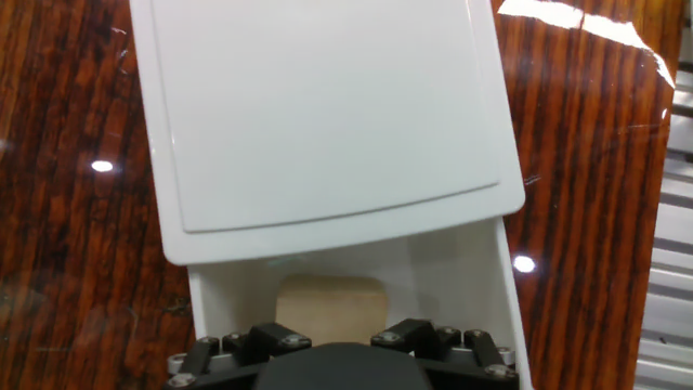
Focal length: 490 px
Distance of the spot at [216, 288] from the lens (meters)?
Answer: 0.248 meters
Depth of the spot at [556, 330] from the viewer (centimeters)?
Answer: 41.3 centimeters
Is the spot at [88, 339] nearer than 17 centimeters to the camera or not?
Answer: No
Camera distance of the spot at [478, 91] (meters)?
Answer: 0.220 meters
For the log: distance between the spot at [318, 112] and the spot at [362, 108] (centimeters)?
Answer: 2.0 centimeters
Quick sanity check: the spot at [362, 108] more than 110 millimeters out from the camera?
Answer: Yes
